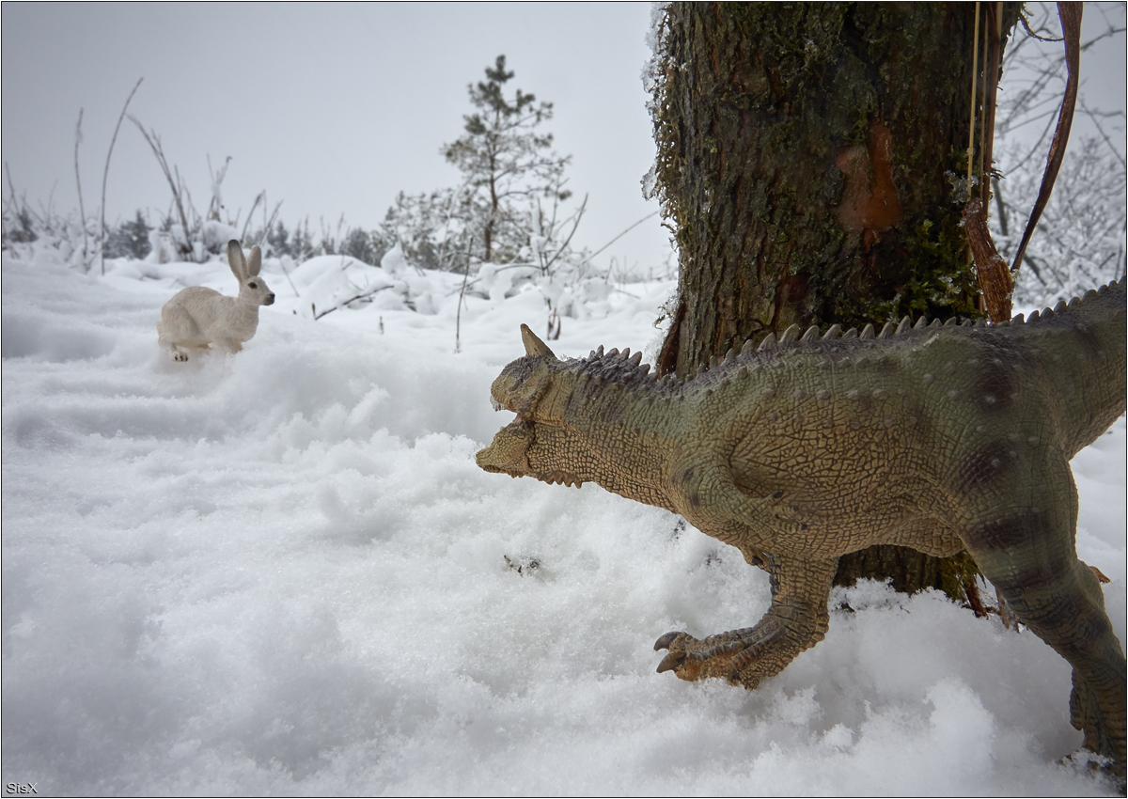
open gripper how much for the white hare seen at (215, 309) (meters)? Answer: 0.024 meters.
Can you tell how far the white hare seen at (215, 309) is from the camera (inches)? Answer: 8.9 inches.
